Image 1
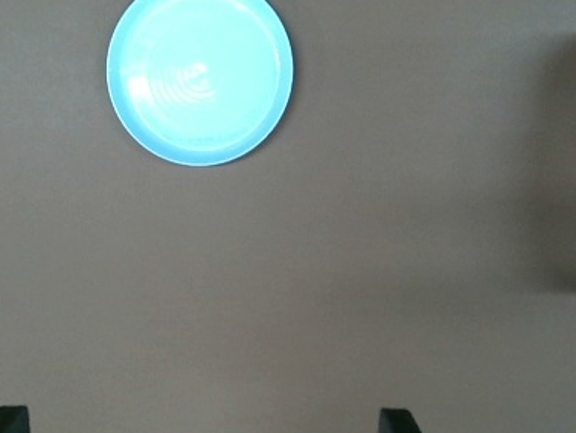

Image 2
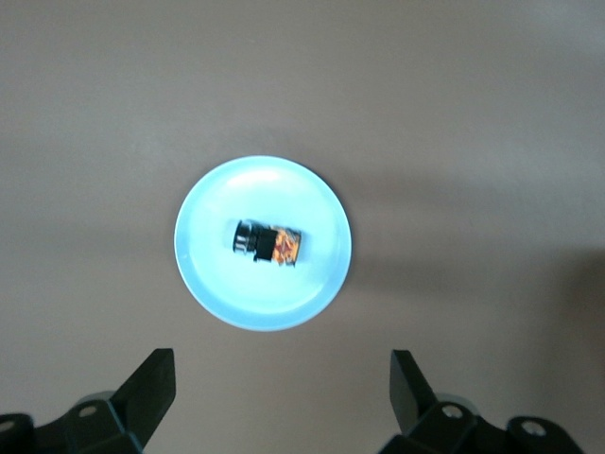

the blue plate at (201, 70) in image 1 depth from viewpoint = 58.4 centimeters.
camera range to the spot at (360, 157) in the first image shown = 60.4 centimeters.
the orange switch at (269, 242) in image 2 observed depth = 36.9 centimeters.
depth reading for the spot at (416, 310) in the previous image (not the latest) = 62.6 centimeters.
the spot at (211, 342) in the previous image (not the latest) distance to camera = 63.1 centimeters.
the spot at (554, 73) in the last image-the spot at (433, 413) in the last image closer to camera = The spot at (433, 413) in the last image.
